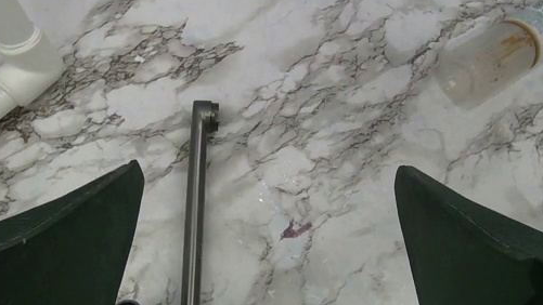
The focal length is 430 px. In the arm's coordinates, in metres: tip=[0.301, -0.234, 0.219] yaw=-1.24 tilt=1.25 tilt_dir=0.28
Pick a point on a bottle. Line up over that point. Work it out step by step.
Bottle: pixel (475, 67)
Going straight down, the gripper lands at: (234, 237)
Gap right in the image ≈ 0.203 m
Gap up in the image ≈ 0.146 m
Image right, in the arm's axes = (cos(yaw), sin(yaw)) = (cos(-1.24), sin(-1.24)) = (0.325, -0.946)
Image up, in the arm's axes = (-sin(yaw), cos(yaw)) = (0.946, 0.325)
Move = gap right × image right + gap up × image up = 0.203 × (0.325, -0.946) + 0.146 × (0.946, 0.325) = (0.204, -0.145) m
Goal = tip + move = (0.301, -0.234) + (0.204, -0.145) = (0.505, -0.379) m
Distance to move = √(0.204² + (-0.145)²) = 0.250 m
Lined up before moving (within 0.02 m)? 0.250 ≥ 0.02, so no
